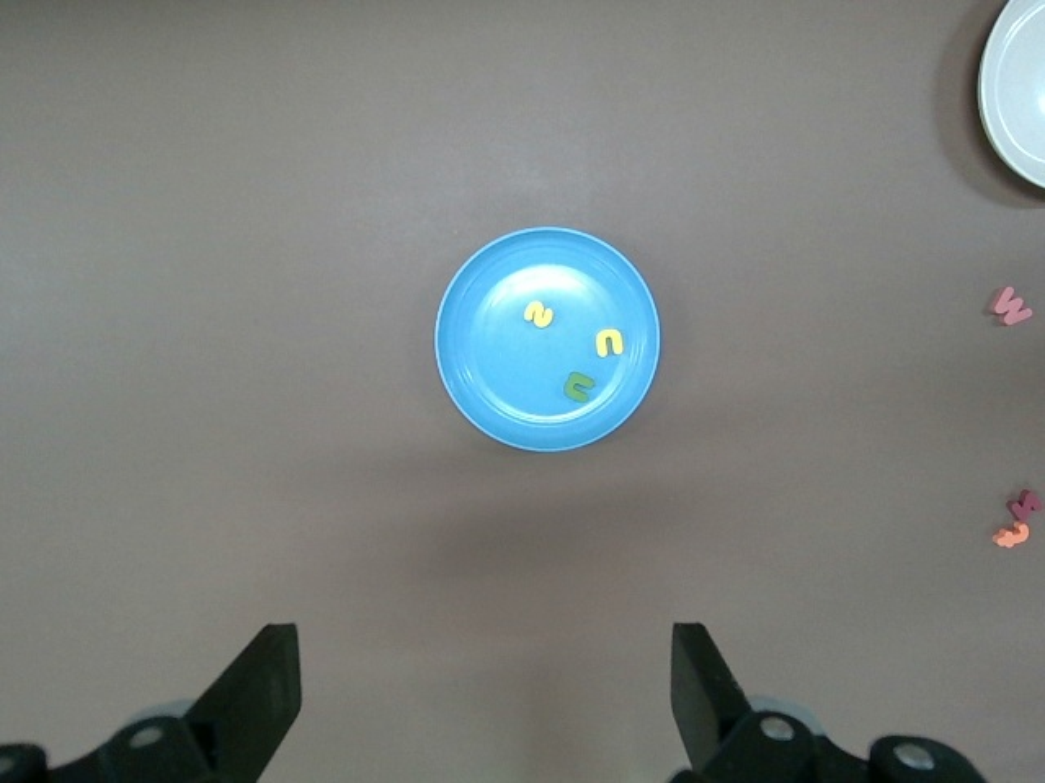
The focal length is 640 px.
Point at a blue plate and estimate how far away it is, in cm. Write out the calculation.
Location: (492, 376)
Edges: (435, 340), (660, 340)
Size in the image = 660 - 435 = 225 px
Real size ~ 19.8 cm
Depth = focal length * real size / size in the image = 640 * 19.8 / 225 = 56.3 cm
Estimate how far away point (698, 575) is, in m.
0.61
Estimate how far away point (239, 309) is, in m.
0.57
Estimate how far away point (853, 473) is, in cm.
59.9
